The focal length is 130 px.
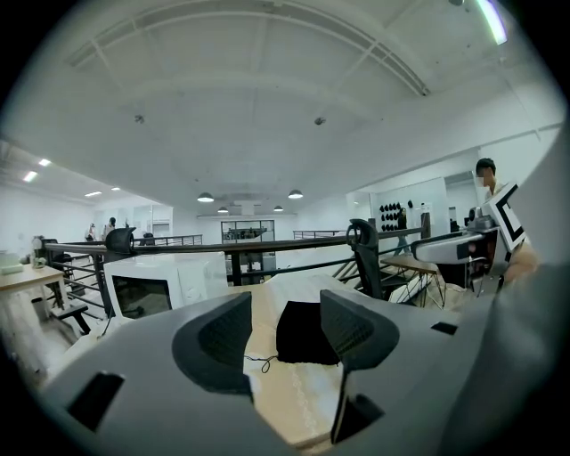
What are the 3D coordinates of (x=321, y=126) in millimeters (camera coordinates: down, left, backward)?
(-2401, -848, -2731)

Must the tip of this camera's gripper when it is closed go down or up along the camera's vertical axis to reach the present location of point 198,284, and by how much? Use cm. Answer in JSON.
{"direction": "down", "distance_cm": 11.1}

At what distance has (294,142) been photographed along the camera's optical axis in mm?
3257

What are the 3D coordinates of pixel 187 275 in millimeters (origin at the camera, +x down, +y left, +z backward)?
(139, 282, -320)

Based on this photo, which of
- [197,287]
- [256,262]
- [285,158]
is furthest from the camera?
[256,262]

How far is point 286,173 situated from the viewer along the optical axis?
4811 millimetres

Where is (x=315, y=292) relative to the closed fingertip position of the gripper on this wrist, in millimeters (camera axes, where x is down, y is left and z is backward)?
(307, -152, -575)

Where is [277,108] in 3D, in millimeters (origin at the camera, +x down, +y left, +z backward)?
(-2404, 184, -2192)

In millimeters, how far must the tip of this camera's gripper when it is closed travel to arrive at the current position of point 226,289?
598

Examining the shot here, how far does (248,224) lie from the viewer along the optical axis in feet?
25.064

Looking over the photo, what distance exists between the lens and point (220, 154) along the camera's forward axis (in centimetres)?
333.8

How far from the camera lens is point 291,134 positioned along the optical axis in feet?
9.825

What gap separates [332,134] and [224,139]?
107.28 inches

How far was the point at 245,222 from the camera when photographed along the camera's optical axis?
758.3 centimetres

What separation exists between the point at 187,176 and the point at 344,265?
5.550m

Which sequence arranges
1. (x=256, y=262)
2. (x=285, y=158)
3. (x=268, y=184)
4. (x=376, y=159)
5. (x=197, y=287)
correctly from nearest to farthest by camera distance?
(x=197, y=287) → (x=376, y=159) → (x=285, y=158) → (x=268, y=184) → (x=256, y=262)

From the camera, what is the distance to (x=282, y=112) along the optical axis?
90.92 inches

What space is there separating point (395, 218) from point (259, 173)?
5134 mm

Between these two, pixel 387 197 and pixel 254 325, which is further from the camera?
pixel 387 197

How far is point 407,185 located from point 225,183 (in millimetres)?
6598

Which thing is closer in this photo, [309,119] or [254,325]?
[254,325]

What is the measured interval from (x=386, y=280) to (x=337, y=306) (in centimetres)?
134.7

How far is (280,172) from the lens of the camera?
15.585ft

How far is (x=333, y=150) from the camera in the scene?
3597 mm

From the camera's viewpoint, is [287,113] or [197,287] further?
[287,113]

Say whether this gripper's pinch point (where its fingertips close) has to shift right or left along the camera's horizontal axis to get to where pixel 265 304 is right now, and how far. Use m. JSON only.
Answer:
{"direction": "left", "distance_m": 0.107}

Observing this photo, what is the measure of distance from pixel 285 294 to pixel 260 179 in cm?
507.7
